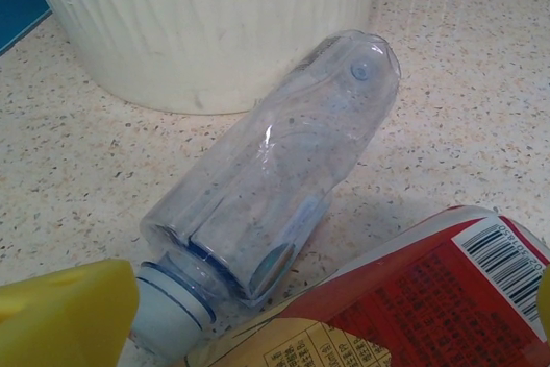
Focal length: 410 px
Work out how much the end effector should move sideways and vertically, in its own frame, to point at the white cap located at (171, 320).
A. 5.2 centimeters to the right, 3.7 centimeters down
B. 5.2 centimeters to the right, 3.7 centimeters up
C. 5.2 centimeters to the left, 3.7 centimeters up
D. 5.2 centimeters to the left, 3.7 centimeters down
D. 5.2 centimeters to the left, 3.7 centimeters down
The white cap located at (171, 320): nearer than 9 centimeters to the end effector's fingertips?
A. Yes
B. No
A. Yes
